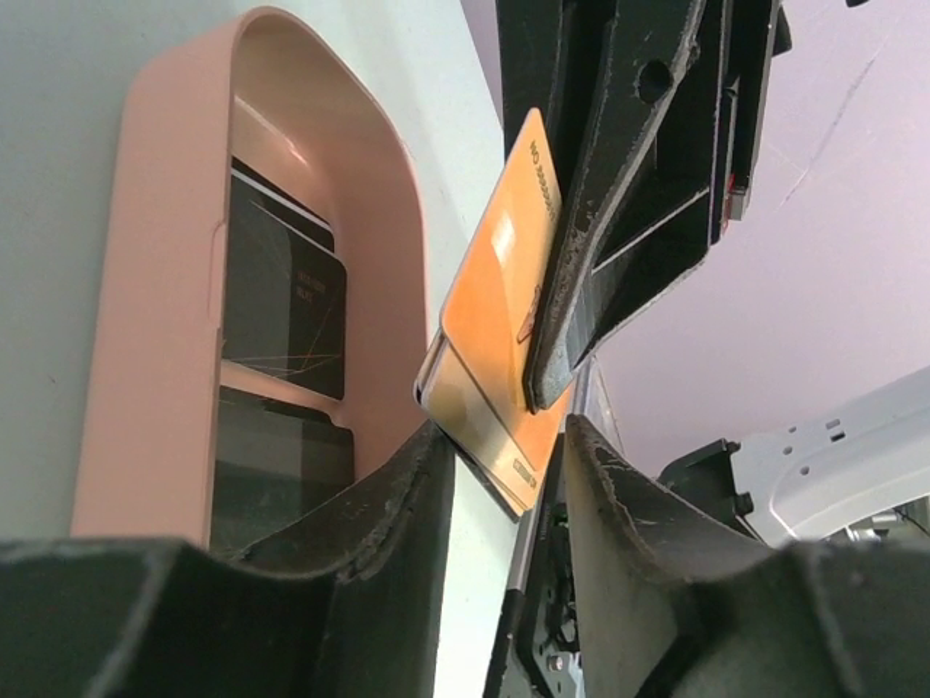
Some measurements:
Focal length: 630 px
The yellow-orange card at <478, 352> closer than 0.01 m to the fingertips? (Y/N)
N
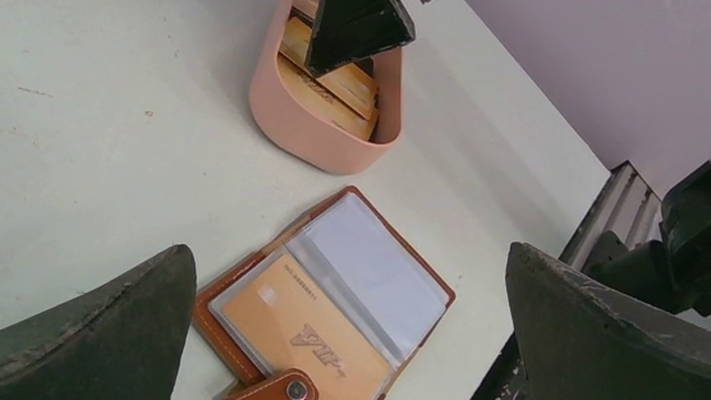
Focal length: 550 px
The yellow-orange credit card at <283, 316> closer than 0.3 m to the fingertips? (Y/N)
Y
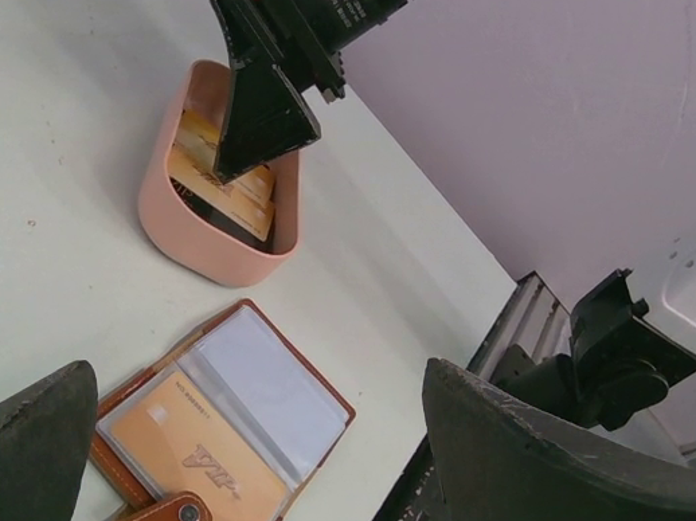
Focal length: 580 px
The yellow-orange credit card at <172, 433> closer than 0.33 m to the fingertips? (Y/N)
Y
